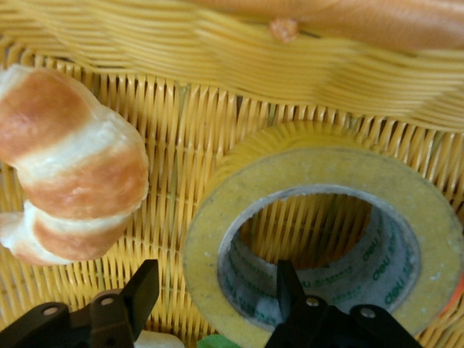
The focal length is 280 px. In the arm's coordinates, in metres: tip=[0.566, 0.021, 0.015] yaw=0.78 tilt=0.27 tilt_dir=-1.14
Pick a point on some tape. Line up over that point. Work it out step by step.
Tape: pixel (403, 268)
Going straight down, the gripper lands at: (220, 266)
Error right in the image ≈ 0.088 m
Error up in the image ≈ 0.033 m
Image right, in the arm's axes = (cos(yaw), sin(yaw)) = (cos(0.78), sin(0.78)) = (0.711, 0.703)
Image up, in the arm's axes = (-sin(yaw), cos(yaw)) = (-0.703, 0.711)
Move = error right × image right + error up × image up = 0.088 × (0.711, 0.703) + 0.033 × (-0.703, 0.711) = (0.039, 0.085) m
New position = tip + move = (0.566, 0.021) + (0.039, 0.085) = (0.605, 0.106) m
Distance to move = √(0.039² + 0.085²) = 0.094 m
Lined up before moving (within 0.02 m)? 0.094 ≥ 0.02, so no
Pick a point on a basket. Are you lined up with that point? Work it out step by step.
Basket: pixel (199, 76)
Going straight down, the gripper lands at: (220, 266)
Error right in the image ≈ -0.004 m
Error up in the image ≈ 0.114 m
Image right, in the arm's axes = (cos(yaw), sin(yaw)) = (cos(0.78), sin(0.78)) = (0.711, 0.703)
Image up, in the arm's axes = (-sin(yaw), cos(yaw)) = (-0.703, 0.711)
Move = error right × image right + error up × image up = -0.004 × (0.711, 0.703) + 0.114 × (-0.703, 0.711) = (-0.083, 0.078) m
New position = tip + move = (0.566, 0.021) + (-0.083, 0.078) = (0.483, 0.099) m
Distance to move = √((-0.083)² + 0.078²) = 0.114 m
Lined up (within 0.02 m)? 0.114 ≥ 0.02, so no
